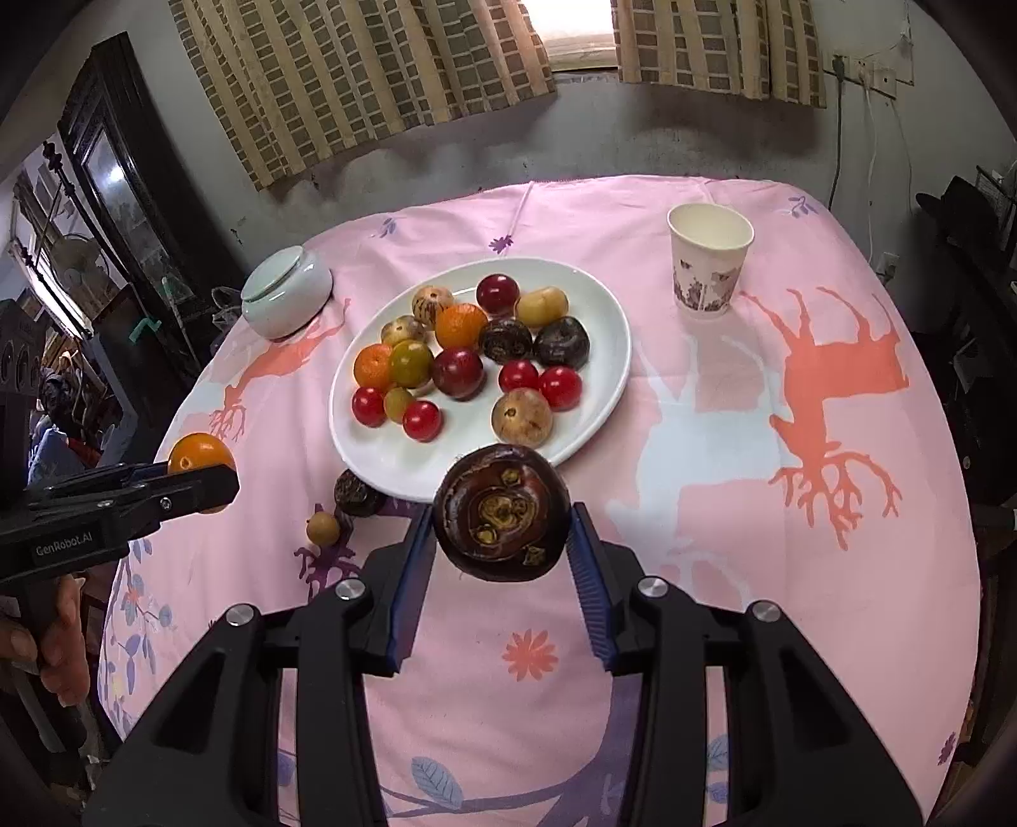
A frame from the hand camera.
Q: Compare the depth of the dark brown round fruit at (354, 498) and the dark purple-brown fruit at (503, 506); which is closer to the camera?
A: the dark purple-brown fruit
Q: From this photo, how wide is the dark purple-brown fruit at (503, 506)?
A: 1.6 in
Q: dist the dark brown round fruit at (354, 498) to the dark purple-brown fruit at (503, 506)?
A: 7.9 in
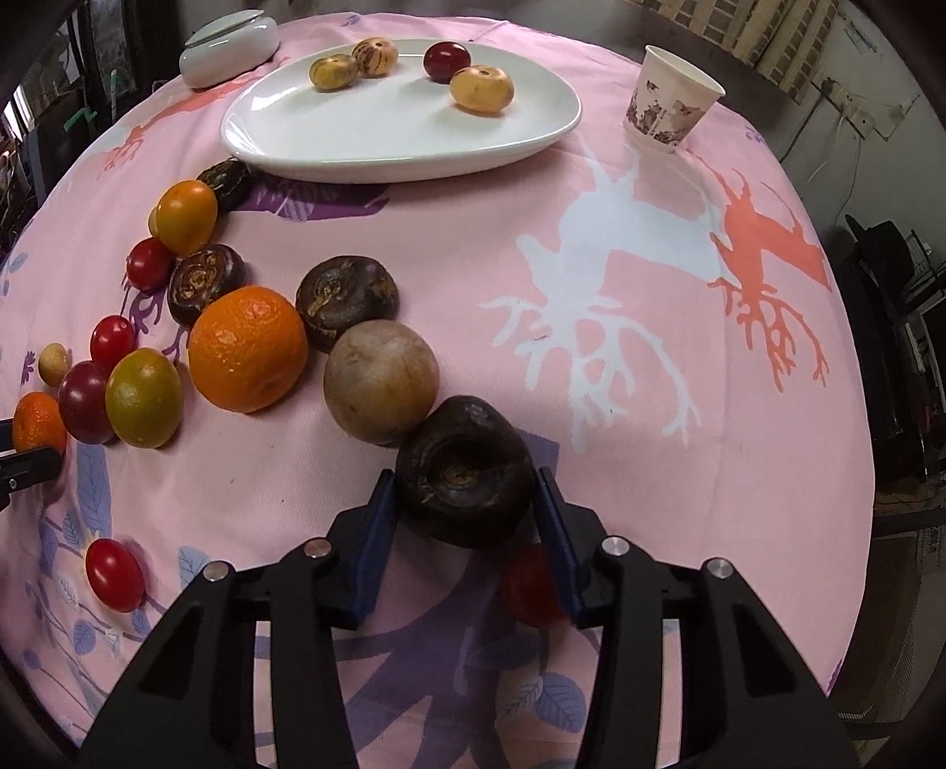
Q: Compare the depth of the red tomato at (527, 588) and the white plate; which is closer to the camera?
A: the red tomato
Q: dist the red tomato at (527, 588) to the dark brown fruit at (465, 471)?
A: 1.7 in
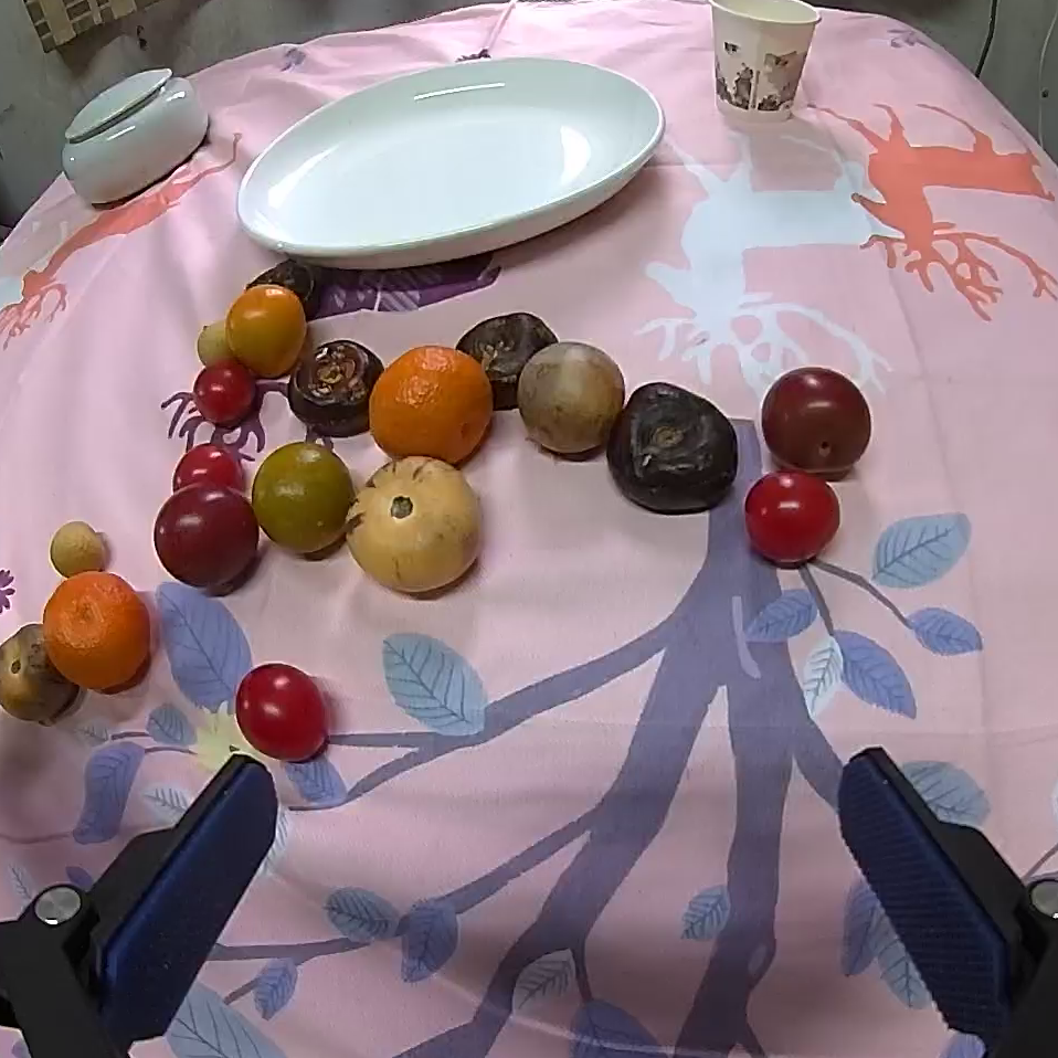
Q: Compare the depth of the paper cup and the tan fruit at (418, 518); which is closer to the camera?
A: the tan fruit
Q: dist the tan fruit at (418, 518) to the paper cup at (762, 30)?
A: 14.3 in
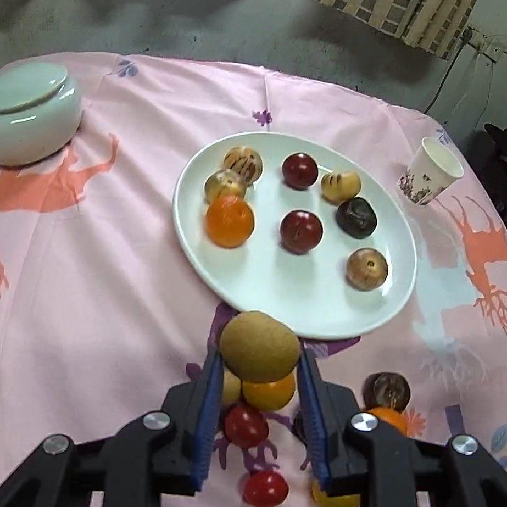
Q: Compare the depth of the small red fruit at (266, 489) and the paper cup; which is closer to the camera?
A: the small red fruit
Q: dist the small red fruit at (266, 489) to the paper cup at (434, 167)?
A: 15.6 in
